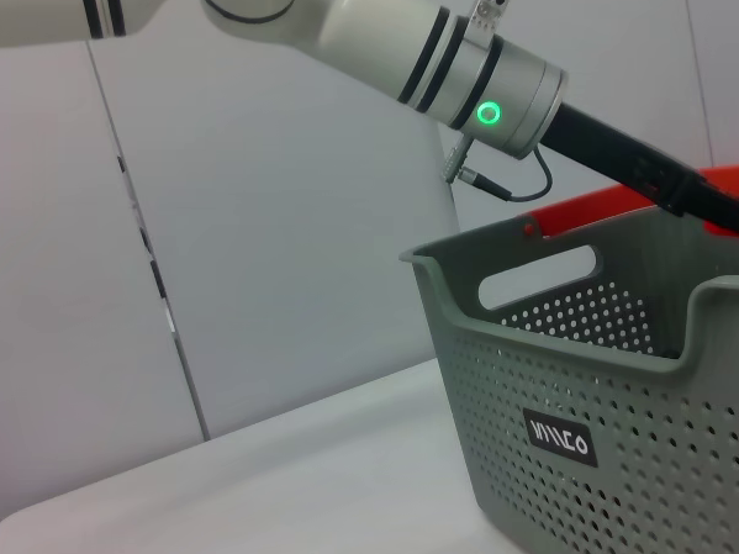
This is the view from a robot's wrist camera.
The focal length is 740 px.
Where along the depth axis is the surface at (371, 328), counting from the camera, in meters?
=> 0.932 m
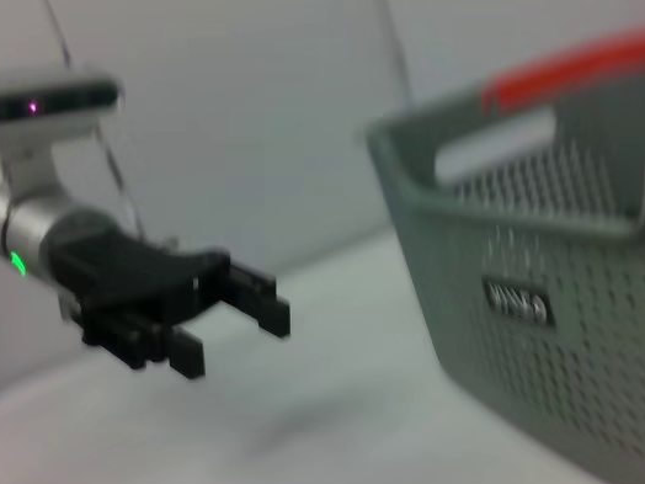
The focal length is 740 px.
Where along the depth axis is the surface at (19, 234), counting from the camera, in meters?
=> 0.448 m
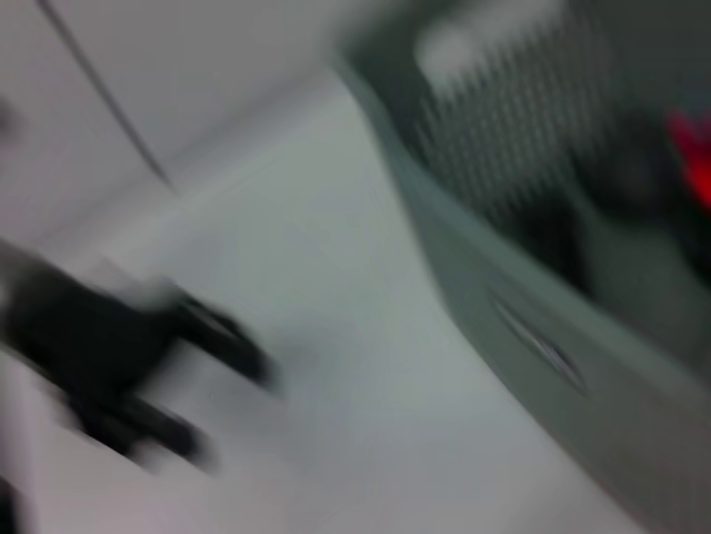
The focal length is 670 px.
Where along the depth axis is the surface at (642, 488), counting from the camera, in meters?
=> 0.312 m
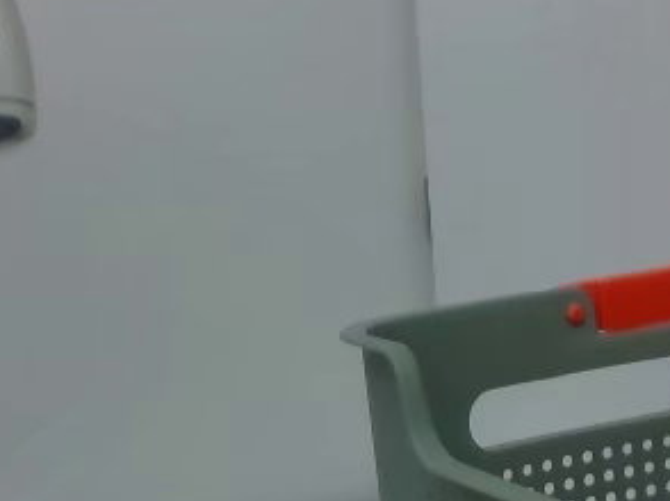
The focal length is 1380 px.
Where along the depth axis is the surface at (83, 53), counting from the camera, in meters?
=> 0.877 m
